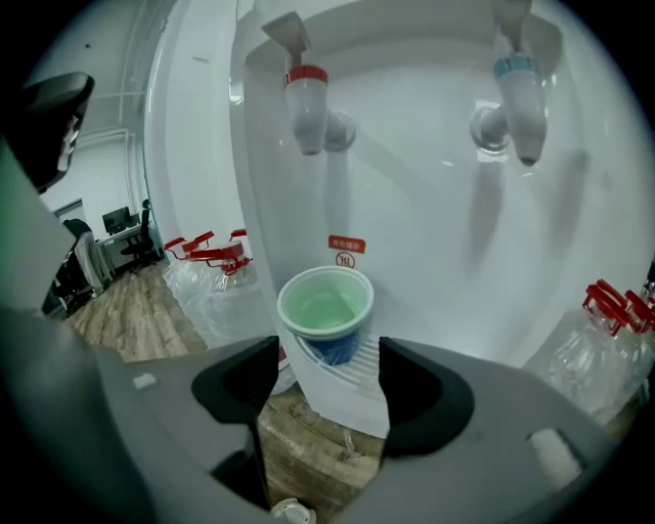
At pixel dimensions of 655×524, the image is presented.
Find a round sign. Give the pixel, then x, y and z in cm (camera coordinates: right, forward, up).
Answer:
(346,262), at (1.7, 13.9, -0.2)

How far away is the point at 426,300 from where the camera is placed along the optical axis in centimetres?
11.8

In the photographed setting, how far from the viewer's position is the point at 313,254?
150mm

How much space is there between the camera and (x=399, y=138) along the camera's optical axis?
0.08m

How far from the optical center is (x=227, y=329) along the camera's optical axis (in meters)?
0.31

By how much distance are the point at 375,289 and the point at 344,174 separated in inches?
4.00

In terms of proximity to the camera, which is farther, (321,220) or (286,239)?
(286,239)

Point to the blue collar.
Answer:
(515, 67)

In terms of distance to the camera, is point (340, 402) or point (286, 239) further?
point (340, 402)

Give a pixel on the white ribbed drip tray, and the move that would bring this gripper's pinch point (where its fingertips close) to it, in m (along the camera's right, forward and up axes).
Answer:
(343, 394), offset (0.036, 0.123, -0.193)

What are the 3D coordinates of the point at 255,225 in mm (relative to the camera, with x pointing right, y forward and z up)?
(-73, 146, 35)

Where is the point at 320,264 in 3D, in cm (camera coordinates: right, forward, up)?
(-0.7, 15.1, -0.4)

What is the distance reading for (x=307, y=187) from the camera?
4.97 inches

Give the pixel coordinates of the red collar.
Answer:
(306, 75)

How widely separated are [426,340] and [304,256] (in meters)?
0.15

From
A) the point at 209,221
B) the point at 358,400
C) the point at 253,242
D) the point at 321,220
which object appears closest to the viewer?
the point at 321,220

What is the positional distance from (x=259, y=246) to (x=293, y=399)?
0.60 m

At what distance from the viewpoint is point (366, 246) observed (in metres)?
0.12

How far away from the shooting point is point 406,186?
95mm

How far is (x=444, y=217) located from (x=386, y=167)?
54 millimetres

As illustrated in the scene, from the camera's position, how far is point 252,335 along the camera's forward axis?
0.32 meters
